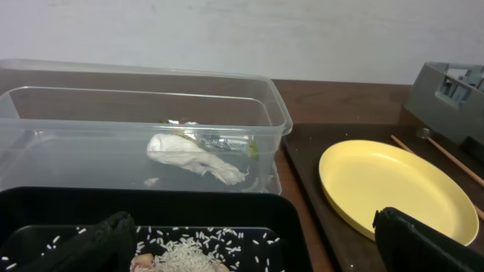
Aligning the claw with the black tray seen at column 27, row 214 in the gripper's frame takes 203 mm to the left and 107 mm down.
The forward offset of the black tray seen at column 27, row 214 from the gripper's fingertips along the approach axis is 114 mm.
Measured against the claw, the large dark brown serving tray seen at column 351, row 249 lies right.
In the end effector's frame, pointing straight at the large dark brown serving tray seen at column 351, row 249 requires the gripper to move down.
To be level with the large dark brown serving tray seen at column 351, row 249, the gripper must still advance 125 mm.
